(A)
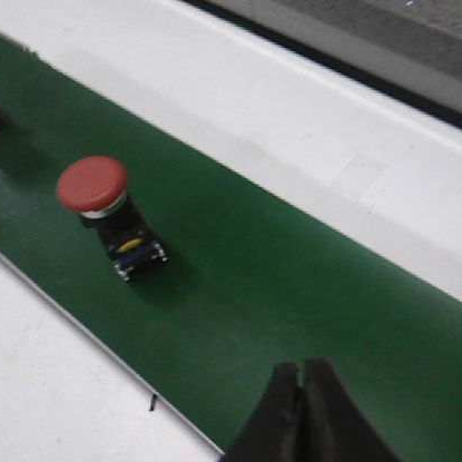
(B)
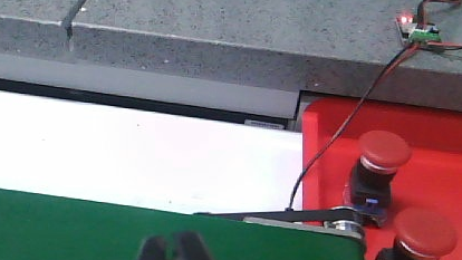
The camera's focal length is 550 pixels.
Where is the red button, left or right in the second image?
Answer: Right.
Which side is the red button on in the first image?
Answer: Left.
